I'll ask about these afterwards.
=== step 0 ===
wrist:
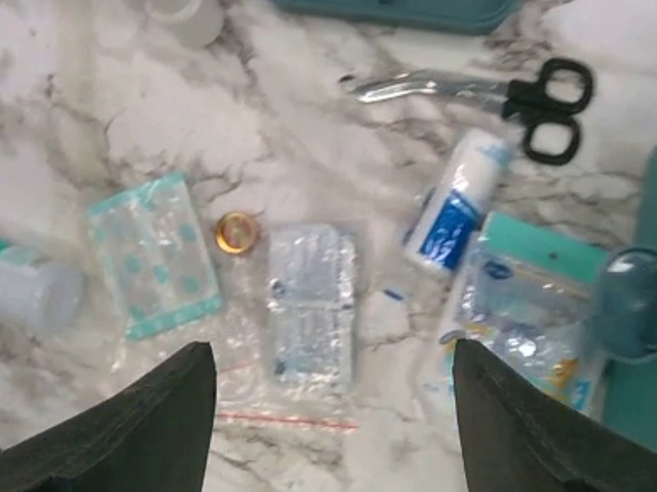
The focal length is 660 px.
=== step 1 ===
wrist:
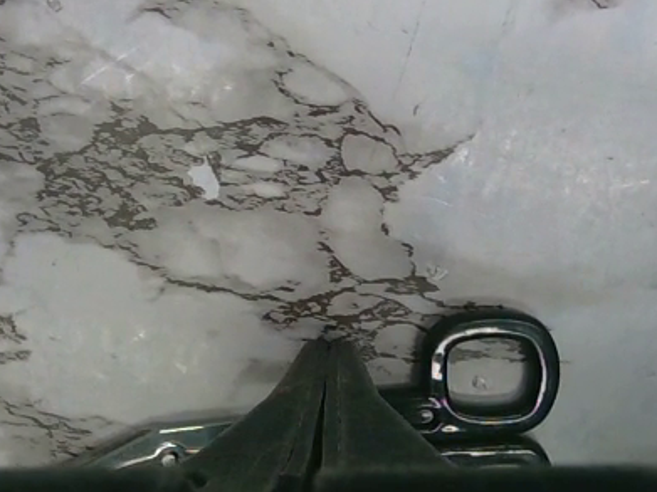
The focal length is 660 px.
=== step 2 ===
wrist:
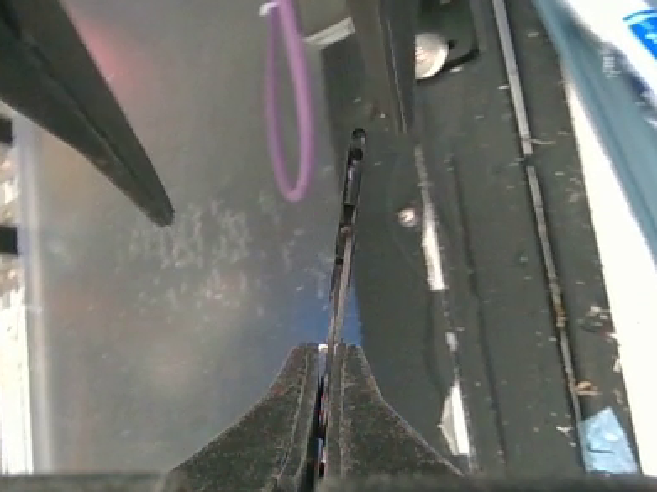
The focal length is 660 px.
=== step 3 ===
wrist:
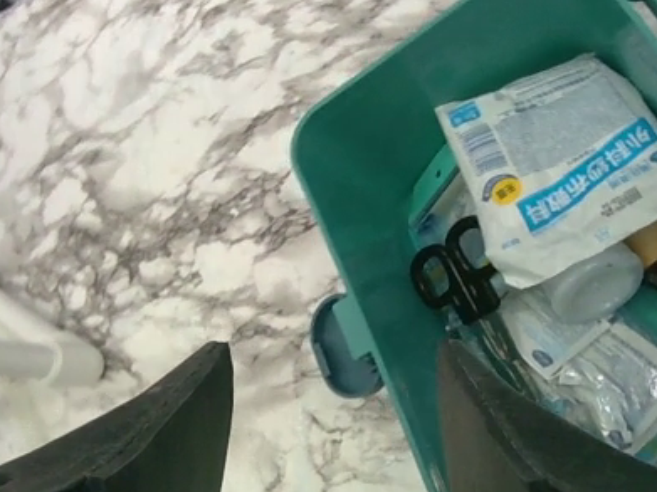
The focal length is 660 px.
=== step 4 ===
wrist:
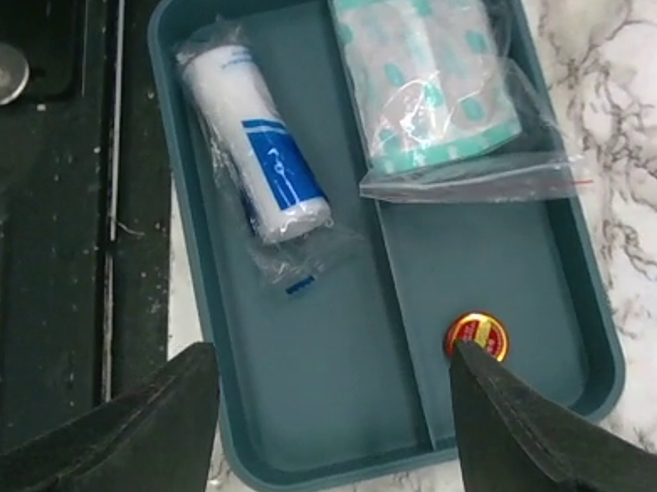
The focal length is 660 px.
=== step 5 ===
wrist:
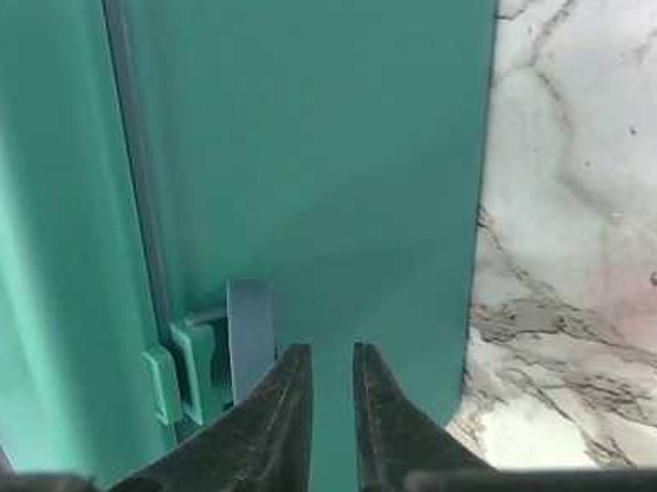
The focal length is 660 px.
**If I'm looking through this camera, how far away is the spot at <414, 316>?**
22.9cm

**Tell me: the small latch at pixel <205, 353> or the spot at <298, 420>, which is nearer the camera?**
the spot at <298, 420>

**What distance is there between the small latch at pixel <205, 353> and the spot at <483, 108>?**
12.1cm

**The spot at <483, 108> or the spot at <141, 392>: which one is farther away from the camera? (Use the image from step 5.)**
the spot at <483, 108>

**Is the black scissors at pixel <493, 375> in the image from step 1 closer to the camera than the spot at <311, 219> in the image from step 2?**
yes

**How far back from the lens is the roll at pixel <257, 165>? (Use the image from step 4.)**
26.6cm

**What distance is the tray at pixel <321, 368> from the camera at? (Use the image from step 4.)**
27.9cm

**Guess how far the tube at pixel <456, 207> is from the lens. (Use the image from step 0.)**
35.7cm

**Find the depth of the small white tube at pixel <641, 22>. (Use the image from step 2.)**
31.3cm

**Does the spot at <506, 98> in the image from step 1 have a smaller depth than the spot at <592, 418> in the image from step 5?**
yes

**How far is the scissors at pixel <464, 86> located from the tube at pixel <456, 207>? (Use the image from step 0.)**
8.1cm

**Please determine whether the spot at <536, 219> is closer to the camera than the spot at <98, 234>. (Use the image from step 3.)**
yes

